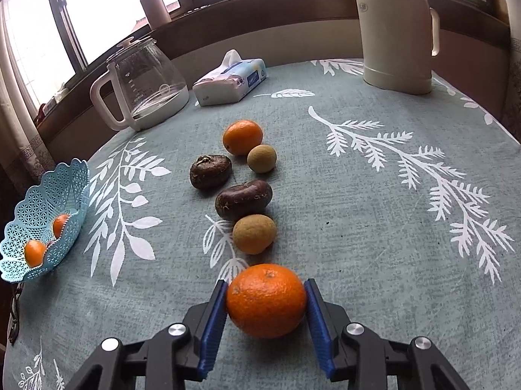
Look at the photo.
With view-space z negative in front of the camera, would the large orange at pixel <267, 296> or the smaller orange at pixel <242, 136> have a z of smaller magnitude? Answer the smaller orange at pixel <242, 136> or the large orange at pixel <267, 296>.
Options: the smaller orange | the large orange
the large orange
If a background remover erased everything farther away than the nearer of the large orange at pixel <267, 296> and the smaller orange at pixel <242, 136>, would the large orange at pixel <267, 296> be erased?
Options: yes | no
no
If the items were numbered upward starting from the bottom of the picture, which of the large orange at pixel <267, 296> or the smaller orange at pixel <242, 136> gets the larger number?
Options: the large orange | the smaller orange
the smaller orange
